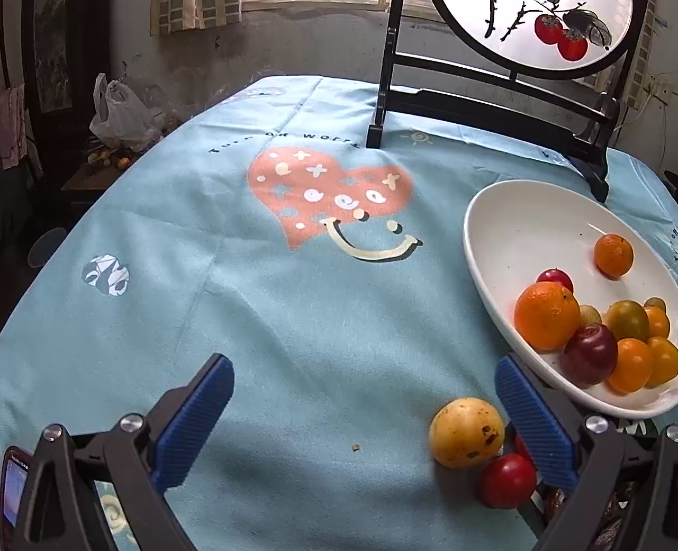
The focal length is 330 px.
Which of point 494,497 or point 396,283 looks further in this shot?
point 396,283

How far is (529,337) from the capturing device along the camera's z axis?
0.176 m

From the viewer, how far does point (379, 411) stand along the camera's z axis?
16.6 centimetres

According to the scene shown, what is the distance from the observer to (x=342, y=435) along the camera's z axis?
0.157 meters

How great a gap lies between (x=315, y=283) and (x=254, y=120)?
28.3 cm

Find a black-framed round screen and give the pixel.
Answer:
[532, 0]

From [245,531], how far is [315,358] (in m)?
0.108

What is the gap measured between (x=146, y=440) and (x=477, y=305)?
0.701 ft

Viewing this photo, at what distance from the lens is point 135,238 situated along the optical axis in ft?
0.755

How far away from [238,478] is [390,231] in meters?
0.211

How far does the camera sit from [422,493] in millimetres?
136

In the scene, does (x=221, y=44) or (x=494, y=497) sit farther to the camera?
(x=221, y=44)

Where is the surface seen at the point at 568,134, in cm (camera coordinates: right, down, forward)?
(34.1, -21.1, 36.5)

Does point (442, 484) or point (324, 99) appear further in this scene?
point (324, 99)

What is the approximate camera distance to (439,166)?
0.328 meters

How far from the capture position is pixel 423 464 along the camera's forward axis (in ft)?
0.479

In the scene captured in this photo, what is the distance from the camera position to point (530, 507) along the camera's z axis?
124mm

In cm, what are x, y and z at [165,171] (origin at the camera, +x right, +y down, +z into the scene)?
(-17.8, -10.3, 28.5)
